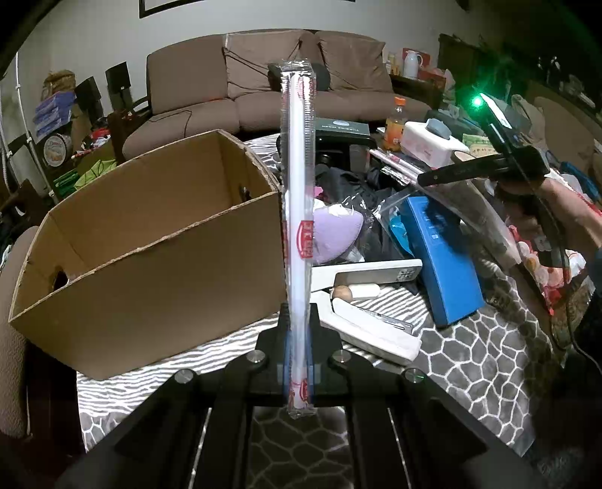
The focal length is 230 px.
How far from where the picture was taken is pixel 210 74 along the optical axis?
42.30 inches

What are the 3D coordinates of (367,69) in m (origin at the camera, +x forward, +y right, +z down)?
(1.258, 0.491, -1.345)

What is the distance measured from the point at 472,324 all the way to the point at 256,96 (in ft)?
4.46

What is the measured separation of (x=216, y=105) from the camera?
1.02 meters

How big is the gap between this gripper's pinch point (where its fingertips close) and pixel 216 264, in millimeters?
72

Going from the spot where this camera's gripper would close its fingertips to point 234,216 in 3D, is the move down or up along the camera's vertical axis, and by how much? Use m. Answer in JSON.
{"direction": "up", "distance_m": 0.057}

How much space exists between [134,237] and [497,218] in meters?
0.58

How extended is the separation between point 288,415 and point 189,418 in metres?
0.16

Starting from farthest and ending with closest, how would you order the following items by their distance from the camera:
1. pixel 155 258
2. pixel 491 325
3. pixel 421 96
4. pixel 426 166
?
pixel 421 96
pixel 426 166
pixel 491 325
pixel 155 258

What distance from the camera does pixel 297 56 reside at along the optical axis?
3.710 feet

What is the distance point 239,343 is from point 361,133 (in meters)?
0.40

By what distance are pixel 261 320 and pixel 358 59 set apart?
1.82 meters

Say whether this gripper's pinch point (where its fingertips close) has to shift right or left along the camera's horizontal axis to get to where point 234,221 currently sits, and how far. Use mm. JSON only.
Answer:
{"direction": "left", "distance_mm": 41}

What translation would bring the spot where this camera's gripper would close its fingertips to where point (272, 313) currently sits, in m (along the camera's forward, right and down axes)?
(0.123, -0.030, 0.034)

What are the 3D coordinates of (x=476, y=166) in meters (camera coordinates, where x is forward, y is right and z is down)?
(0.164, 0.168, -0.082)

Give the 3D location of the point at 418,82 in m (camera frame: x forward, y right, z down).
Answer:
(1.168, 0.847, -1.212)

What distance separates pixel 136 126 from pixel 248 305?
1362mm

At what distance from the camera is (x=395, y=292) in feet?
0.89

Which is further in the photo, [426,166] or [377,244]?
[426,166]

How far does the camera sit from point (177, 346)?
0.20m

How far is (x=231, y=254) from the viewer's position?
16.1 cm

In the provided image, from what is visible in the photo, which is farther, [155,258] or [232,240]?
[232,240]

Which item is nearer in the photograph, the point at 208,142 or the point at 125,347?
the point at 125,347

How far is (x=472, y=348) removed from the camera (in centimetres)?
21.0

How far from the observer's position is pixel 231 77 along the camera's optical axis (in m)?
1.10

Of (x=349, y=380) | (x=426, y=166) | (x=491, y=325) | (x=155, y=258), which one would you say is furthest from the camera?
(x=426, y=166)

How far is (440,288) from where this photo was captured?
0.747ft
